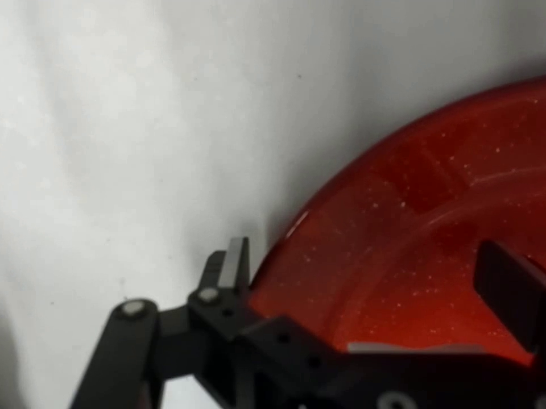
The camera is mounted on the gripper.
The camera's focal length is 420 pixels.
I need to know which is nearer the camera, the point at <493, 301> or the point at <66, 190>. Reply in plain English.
The point at <493, 301> is the nearer one.
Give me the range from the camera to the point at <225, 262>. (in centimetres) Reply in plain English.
Around 14.0 cm.
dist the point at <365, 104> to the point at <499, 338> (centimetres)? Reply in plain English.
Estimated: 11.2 cm.
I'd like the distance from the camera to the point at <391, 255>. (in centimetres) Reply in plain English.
Approximately 16.4 cm.
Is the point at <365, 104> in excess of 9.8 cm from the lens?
yep
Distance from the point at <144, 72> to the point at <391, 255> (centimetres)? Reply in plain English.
They're about 11.8 cm apart.
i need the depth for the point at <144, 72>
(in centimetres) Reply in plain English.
Approximately 15.8 cm.
